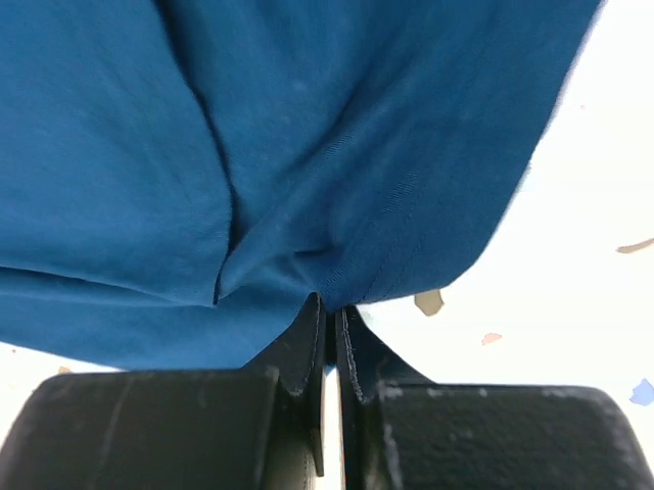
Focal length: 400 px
Camera distance of the spot at pixel (54,79)? Use cm. Format: JSON
=> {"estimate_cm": 12.6}
What's the camera's distance to the spot at pixel (49,49)? Use cm. Format: JSON
=> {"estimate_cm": 11.9}
What's the distance to the spot at pixel (548,284) from the camera position? Use cm. Format: JSON
=> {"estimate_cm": 15.3}
